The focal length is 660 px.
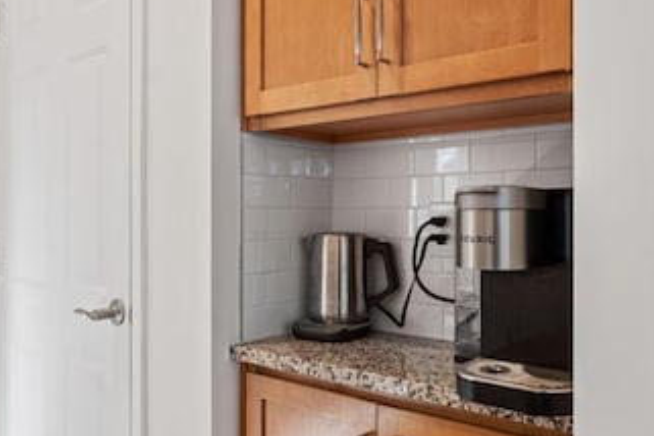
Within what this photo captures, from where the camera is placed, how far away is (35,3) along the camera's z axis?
2.16 meters

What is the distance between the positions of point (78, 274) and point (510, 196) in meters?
1.33

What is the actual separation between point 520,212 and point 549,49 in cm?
27

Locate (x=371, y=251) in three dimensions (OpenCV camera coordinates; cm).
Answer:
(12, 8, 166)

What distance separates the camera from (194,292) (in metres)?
1.54

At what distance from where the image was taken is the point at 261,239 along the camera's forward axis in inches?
63.4

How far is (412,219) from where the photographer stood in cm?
164

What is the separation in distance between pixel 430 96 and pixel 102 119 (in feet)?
3.29

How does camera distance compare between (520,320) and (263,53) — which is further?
(263,53)

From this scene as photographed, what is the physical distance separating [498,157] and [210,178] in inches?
25.5

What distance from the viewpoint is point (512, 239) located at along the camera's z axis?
43.7 inches

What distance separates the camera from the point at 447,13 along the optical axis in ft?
3.89

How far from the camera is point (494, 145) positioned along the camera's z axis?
149 centimetres

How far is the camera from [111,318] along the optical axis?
69.5 inches

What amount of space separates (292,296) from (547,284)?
72cm

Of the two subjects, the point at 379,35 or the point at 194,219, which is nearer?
the point at 379,35

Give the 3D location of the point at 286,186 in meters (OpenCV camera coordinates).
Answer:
(-0.10, -0.08, 1.68)

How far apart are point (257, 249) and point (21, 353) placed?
1093mm

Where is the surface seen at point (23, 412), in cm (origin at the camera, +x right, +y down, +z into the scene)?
(-97, 62, 220)

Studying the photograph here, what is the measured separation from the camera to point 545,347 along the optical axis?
1131mm

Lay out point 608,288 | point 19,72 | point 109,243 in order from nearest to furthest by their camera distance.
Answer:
point 608,288
point 109,243
point 19,72

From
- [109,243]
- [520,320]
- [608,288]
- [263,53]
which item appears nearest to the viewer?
[608,288]

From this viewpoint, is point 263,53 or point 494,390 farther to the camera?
point 263,53
